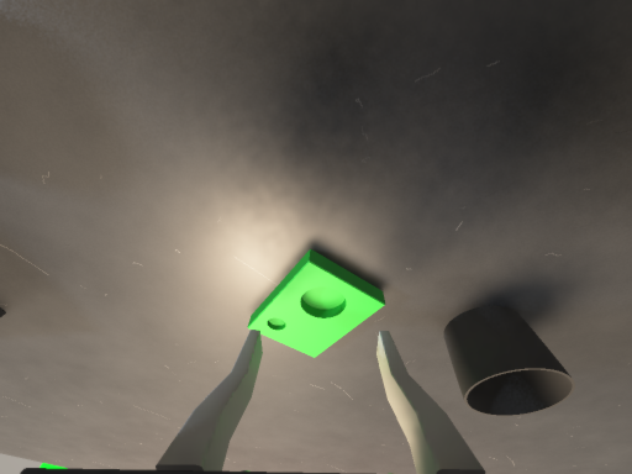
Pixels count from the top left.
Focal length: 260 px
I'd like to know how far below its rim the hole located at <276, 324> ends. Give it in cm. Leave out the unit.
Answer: 0.3
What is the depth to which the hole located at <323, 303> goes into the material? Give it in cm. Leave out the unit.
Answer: 0.6
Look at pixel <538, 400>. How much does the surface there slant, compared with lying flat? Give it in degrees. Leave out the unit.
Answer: 88
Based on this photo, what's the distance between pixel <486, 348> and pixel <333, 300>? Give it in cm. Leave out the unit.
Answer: 7.6
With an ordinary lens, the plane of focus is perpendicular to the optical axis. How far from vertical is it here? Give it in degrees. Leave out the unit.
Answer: 55
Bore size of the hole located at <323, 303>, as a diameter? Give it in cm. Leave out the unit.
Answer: 2.4
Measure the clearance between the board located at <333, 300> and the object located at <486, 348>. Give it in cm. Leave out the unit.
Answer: 4.6
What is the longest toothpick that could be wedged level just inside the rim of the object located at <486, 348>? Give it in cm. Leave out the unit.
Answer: 4.4
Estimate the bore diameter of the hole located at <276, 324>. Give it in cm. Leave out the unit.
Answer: 1.1
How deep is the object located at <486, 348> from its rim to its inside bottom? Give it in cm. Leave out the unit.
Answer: 2.9
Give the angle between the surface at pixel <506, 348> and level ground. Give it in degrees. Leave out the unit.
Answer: 87
